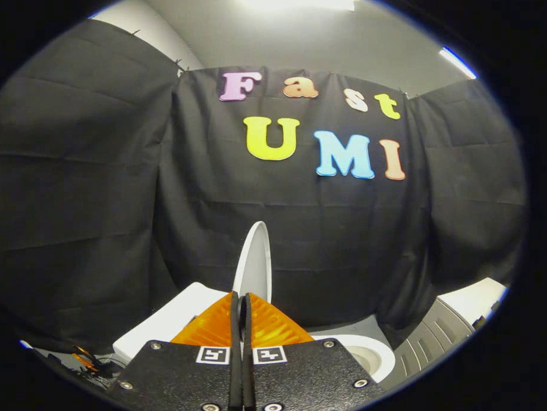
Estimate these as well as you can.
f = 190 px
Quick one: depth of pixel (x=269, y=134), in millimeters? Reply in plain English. 1070 mm, roughly.
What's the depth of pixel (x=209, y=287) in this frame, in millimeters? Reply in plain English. 987 mm.
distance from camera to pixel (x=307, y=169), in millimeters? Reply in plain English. Somewhere near 1065 mm.
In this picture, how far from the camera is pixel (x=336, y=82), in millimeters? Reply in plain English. That's 1119 mm.
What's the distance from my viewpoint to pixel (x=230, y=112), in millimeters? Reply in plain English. I'd say 1054 mm.
